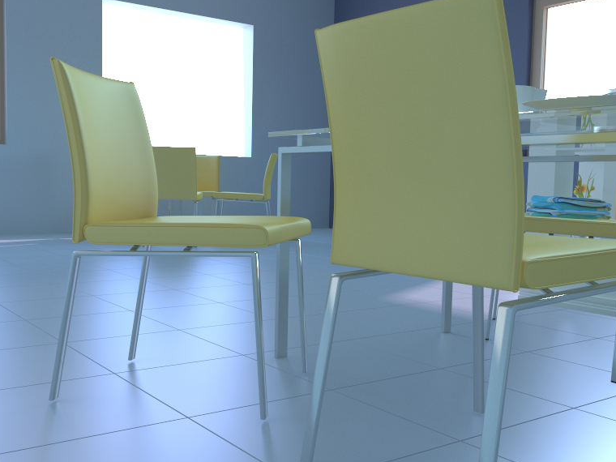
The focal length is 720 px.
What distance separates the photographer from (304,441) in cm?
117

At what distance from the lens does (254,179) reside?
280 inches

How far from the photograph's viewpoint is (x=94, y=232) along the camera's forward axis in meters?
1.45

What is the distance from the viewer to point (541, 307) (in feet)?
9.18

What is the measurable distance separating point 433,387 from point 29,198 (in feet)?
16.4

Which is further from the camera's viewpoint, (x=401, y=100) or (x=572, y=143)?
(x=572, y=143)

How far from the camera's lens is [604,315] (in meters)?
2.64

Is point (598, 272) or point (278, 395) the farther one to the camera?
point (278, 395)

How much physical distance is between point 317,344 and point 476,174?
4.05 feet

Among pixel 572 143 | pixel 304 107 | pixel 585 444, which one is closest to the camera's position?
pixel 572 143

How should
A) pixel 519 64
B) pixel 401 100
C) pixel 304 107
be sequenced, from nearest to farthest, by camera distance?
pixel 401 100, pixel 519 64, pixel 304 107

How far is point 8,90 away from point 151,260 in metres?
2.49

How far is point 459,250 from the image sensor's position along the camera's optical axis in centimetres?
95

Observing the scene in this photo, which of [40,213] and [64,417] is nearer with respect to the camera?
[64,417]

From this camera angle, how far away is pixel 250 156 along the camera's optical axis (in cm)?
708

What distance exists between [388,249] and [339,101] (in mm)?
243

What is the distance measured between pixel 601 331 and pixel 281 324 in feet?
3.70

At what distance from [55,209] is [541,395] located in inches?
203

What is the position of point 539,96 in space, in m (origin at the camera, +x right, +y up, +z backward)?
(0.49, 0.29, -1.52)

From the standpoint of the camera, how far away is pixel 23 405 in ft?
4.81

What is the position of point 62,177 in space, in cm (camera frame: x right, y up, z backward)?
(-203, 44, -604)

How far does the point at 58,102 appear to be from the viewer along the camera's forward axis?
235 inches

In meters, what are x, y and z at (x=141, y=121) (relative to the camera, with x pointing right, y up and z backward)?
(-0.40, 0.26, -1.75)
